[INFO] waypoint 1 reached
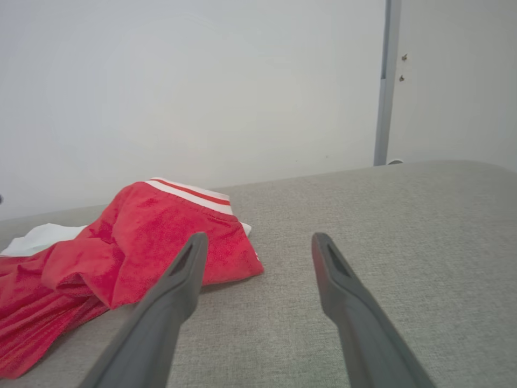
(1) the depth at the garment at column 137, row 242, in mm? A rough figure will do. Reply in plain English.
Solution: The camera sees the garment at column 137, row 242 at a depth of 184 mm.
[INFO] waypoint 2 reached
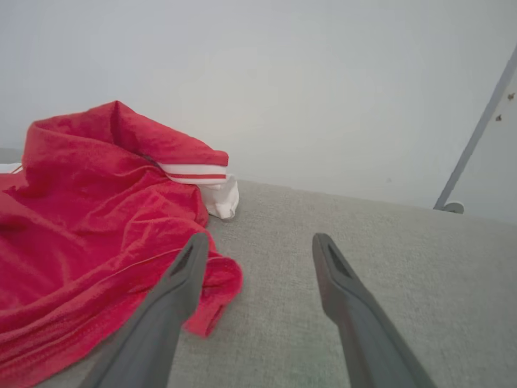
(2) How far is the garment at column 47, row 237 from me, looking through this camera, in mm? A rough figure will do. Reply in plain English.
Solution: By my estimate, the garment at column 47, row 237 is 192 mm from the camera.
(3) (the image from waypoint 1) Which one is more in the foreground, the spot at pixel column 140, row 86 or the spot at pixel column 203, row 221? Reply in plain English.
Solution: Of the spot at pixel column 140, row 86 and the spot at pixel column 203, row 221, the lower depth value goes to the spot at pixel column 203, row 221.
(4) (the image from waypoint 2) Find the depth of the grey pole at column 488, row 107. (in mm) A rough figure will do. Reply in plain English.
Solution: The grey pole at column 488, row 107 appears at a camera distance of 443 mm.
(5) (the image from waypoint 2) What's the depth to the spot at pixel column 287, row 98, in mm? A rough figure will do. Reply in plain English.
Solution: Seen from the camera, the spot at pixel column 287, row 98 lies at a depth of 449 mm.
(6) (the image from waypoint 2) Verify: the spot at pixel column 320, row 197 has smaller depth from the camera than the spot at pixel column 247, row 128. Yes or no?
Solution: Yes
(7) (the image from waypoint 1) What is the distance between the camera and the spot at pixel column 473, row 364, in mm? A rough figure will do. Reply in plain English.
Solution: The spot at pixel column 473, row 364 appears at a camera distance of 148 mm.
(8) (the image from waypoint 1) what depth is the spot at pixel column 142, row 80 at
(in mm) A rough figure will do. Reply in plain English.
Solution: The camera sees the spot at pixel column 142, row 80 at a depth of 483 mm.
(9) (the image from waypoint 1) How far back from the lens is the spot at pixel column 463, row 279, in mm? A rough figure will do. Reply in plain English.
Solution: From the lens, the spot at pixel column 463, row 279 is about 197 mm away.
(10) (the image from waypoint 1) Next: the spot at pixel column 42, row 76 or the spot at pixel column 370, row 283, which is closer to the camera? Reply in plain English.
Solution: Comparing the spot at pixel column 42, row 76 and the spot at pixel column 370, row 283, the smaller distance from the camera belongs to the spot at pixel column 370, row 283.
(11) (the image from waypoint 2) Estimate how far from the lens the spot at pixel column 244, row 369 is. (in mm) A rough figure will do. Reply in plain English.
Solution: Relative to the camera, the spot at pixel column 244, row 369 sits at a depth of 153 mm.
